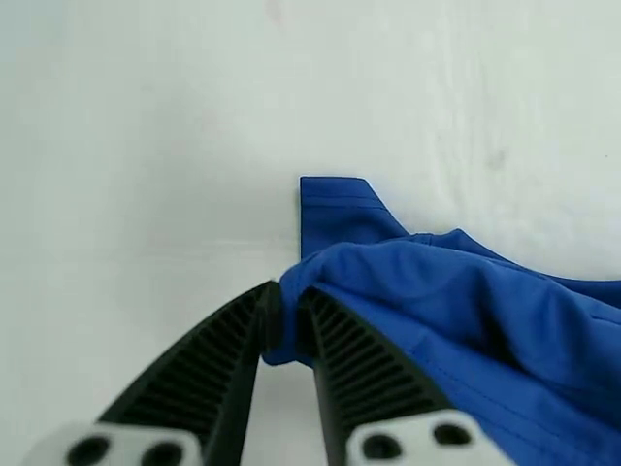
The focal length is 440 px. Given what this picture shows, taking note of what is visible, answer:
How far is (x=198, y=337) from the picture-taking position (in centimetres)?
10.3

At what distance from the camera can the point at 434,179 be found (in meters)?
0.240

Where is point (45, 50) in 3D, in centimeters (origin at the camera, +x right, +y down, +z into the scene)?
(-21.3, -14.6, 35.3)

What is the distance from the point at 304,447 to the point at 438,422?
8.32 inches

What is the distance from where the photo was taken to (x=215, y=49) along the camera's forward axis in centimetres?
29.3

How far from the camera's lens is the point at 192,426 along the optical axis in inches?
3.12

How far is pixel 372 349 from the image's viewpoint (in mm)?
100

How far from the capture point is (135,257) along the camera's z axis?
0.314 m

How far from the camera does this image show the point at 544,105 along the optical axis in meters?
0.221

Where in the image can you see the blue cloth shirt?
[466,311]

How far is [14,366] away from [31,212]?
126 mm

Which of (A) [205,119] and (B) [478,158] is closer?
(B) [478,158]

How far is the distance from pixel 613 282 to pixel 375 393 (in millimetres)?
171

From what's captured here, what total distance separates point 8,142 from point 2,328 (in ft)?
0.507

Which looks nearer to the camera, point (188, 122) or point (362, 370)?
point (362, 370)

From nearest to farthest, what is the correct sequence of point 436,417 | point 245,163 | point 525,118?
point 436,417 → point 525,118 → point 245,163

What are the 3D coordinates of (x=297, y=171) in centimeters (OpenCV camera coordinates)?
(-0.8, -3.8, 26.9)

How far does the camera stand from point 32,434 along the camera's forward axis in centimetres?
34.7
